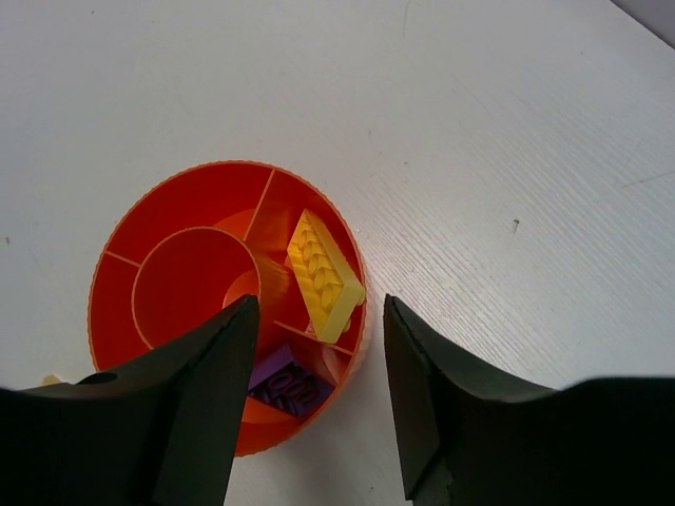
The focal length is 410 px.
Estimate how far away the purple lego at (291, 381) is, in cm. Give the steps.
Real span ≈ 2.7 cm
Opposite edges: (270, 405), (304, 368)
Span in pixels = √((304 - 270)² + (405 - 368)²) = 50 px
Depth = focal length · real span / span in pixels = 410 · 2.7 / 50 = 22.1 cm
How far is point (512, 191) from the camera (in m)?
0.29
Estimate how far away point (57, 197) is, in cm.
34.9
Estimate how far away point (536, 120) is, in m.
0.30
